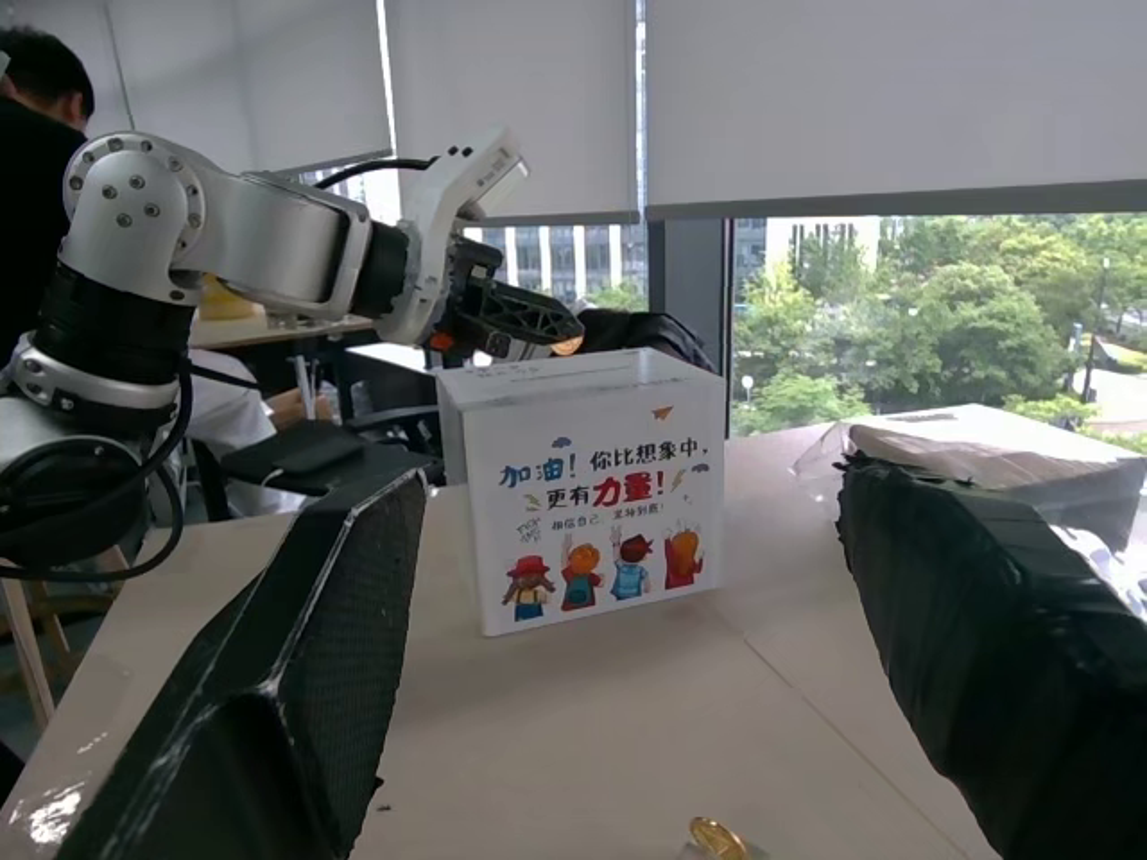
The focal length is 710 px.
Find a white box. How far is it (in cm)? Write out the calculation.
Position in the image: (586, 455)
Endpoints: (470, 503), (721, 472)
Apparent span = √((721 - 470)² + (503 - 472)²) = 253 px
Actual span ≈ 14.8 cm
Depth = focal length × actual span / apparent span = 710 × 14.8 / 253 = 41.5 cm
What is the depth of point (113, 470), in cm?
32.6
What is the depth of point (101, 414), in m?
0.32
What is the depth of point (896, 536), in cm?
8.3
